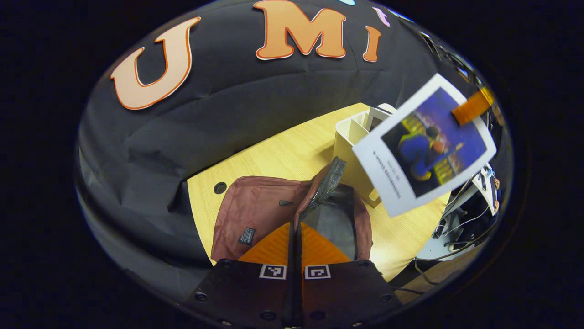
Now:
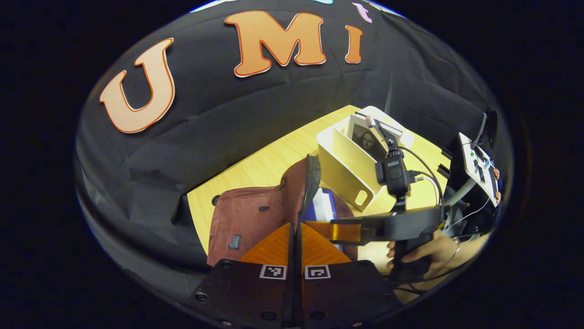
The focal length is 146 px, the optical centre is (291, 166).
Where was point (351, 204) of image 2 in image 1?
[363, 199]
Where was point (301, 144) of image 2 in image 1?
[312, 136]
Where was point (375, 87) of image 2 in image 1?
[387, 87]
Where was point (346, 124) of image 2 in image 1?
[364, 117]
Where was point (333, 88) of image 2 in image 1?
[348, 84]
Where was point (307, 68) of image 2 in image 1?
[326, 60]
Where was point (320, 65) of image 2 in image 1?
[339, 58]
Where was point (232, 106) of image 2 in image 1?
[248, 88]
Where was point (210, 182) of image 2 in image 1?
[213, 168]
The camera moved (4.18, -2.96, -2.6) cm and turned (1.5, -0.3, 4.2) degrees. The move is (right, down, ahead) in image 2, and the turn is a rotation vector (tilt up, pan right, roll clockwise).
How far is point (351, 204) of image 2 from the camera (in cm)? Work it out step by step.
Match in image 1: (363, 199)
Lens distortion: too large to triangulate
Depth ≈ 44.7 cm
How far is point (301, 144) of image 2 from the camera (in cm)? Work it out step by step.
Match in image 1: (312, 136)
Lens distortion: small
Corrected for the turn = (312, 136) rotated by (-1.5, 0.3, -4.2) degrees = (311, 138)
Disparity in x = 311 - 301 = 10 px
Pixels from centre = 311 - 291 = 20 px
Depth = (focal length * move right - pixels from centre * move ahead) / disparity = (146 * 4.18 - 20 * (-2.6)) / 10 = (610.28 - (-52)) / 10 = 662.28 / 10 = 66.2 cm
